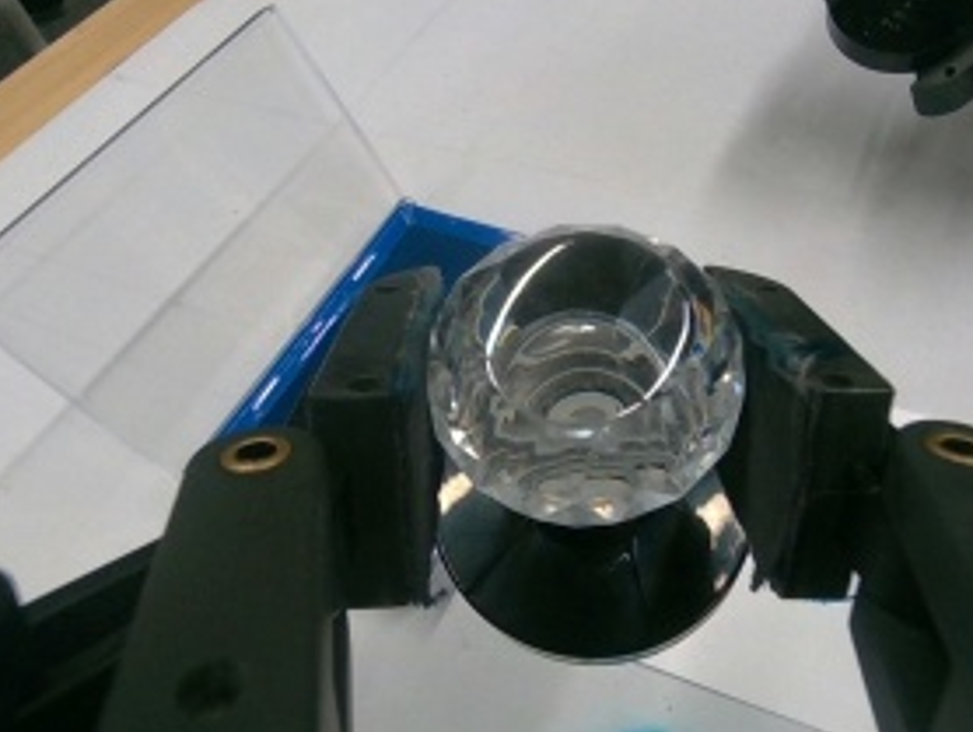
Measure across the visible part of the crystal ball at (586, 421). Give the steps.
True span: about 3.6 cm
Opposite edges: (586, 229), (586, 527)
Span in the image = 527 - 229 = 298 px
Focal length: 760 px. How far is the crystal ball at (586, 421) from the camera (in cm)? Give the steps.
Depth = focal length * true span / span in the image = 760 * 3.6 / 298 = 9.2 cm
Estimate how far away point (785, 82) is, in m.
0.352
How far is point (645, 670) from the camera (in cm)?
20.6
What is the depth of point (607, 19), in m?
0.398
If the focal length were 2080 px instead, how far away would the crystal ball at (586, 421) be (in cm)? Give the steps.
Depth = focal length * true span / span in the image = 2080 * 3.6 / 298 = 25.1 cm
